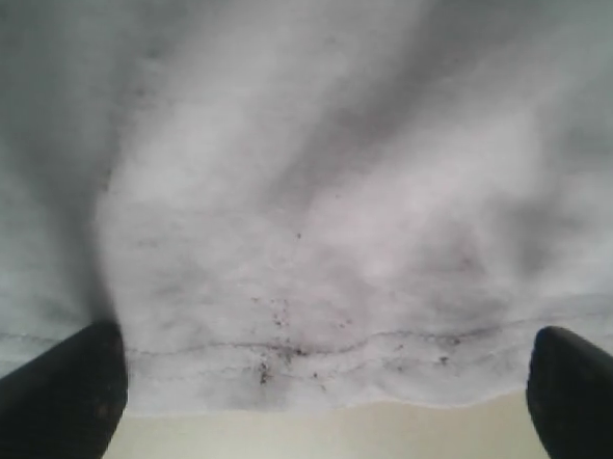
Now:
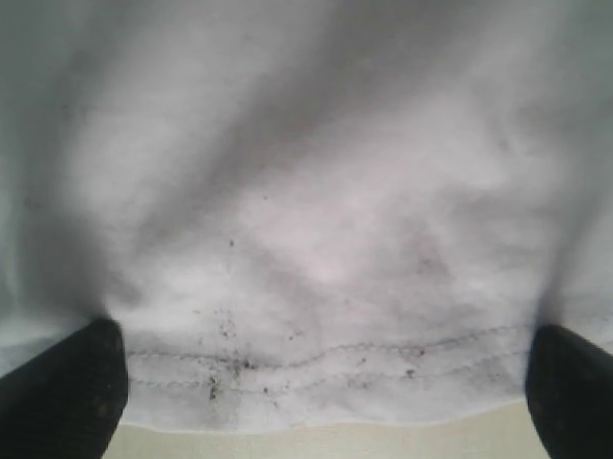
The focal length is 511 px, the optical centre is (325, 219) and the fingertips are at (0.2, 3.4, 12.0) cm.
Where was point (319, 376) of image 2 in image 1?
[361, 360]
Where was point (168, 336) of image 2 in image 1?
[224, 327]
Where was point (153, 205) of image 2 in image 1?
[227, 197]
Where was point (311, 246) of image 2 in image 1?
[368, 243]
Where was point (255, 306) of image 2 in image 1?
[311, 297]
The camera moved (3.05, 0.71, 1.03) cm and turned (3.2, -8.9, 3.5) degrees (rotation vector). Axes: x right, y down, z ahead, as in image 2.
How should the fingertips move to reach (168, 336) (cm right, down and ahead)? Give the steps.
Match in image 1: (224, 327)
Lens distortion: small
Corrected for the turn = (224, 327) rotated by (-3.2, 8.9, -3.5) degrees = (311, 359)
Parallax in x = 311 - 168 = 143 px
Pixels from centre = 311 - 325 = -14 px
Depth = (focal length * move right - pixels from centre * move ahead) / parallax = (511 * 3.05 - (-14) * 1.03) / 143 = (1558.55 - (-14.42)) / 143 = 1572.97 / 143 = 11.0 cm
Right of the camera = (x - centre x) * depth / focal length = (168 - 325) * 11.0 / 511 = -3.4 cm
Down from the camera = (y - centre y) * depth / focal length = (336 - 219) * 11.0 / 511 = 2.5 cm
From the fingertips = (right, down, depth) - fingertips = (-3.4, 2.5, 11.0) - (0.2, 3.4, 12.0) = (-3.6, -0.9, -1.0) cm
Between the fingers? maybe
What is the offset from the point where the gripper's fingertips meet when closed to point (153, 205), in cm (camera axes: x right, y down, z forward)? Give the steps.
Match in image 1: (227, 197)
Lens distortion: small
Corrected for the turn = (227, 197) rotated by (-3.2, 8.9, -3.5) degrees = (307, 229)
Parallax in x = 307 - 153 = 154 px
Pixels from centre = 307 - 325 = -18 px
Depth = (focal length * move right - pixels from centre * move ahead) / parallax = (511 * 3.05 - (-18) * 1.03) / 154 = (1558.55 - (-18.54)) / 154 = 1577.09 / 154 = 10.2 cm
Right of the camera = (x - centre x) * depth / focal length = (153 - 325) * 10.2 / 511 = -3.4 cm
Down from the camera = (y - centre y) * depth / focal length = (205 - 219) * 10.2 / 511 = -0.3 cm
From the fingertips = (right, down, depth) - fingertips = (-3.4, -0.3, 10.2) - (0.2, 3.4, 12.0) = (-3.6, -3.7, -1.8) cm
Between the fingers? no
